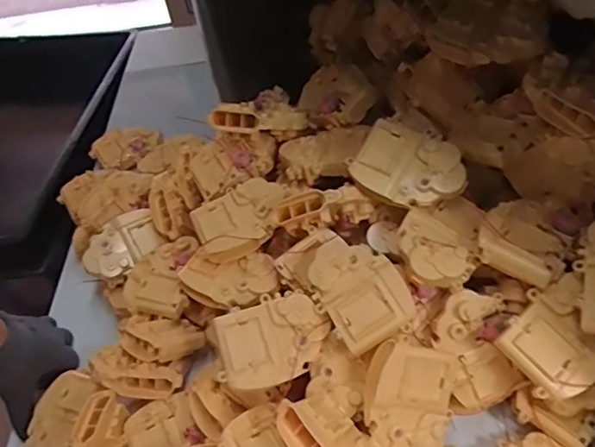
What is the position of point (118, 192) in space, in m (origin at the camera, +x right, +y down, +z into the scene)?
(-0.210, -0.036, 0.604)

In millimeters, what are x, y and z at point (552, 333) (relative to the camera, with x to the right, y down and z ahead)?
(194, 84, 393)

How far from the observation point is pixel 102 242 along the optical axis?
574 millimetres

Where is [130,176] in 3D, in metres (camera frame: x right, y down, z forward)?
(-0.197, -0.056, 0.609)

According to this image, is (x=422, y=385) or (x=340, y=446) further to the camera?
(x=422, y=385)

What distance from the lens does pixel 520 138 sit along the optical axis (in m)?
0.437

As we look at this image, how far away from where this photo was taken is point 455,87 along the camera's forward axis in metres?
0.481

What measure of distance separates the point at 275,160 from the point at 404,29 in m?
0.191

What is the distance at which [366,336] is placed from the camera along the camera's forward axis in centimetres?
41.1

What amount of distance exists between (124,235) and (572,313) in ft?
1.486

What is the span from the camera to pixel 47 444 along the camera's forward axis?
1.567ft

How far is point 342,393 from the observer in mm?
434

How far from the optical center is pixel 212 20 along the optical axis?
58.3cm

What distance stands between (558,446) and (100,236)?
49.2 centimetres

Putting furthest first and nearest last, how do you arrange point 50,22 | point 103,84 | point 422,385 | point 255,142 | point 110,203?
1. point 50,22
2. point 103,84
3. point 110,203
4. point 255,142
5. point 422,385

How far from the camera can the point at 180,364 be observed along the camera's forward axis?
0.510 meters

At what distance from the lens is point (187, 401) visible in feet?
1.605

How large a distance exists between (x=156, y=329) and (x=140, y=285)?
0.166 feet

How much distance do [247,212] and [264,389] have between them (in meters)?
0.173

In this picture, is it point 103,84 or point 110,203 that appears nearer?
point 110,203

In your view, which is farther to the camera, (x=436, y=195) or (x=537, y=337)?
(x=436, y=195)

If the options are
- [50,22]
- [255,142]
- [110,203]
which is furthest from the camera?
[50,22]

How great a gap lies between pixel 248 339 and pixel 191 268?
0.117 metres
